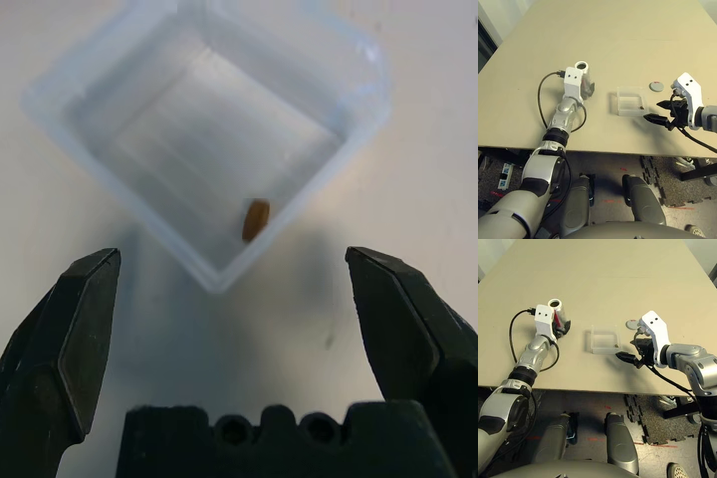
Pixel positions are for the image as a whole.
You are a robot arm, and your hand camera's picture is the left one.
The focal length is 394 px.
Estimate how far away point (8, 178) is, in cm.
19.9
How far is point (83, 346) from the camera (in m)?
0.09
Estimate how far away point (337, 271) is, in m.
0.16
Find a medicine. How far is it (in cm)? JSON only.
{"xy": [255, 219], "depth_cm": 16.7}
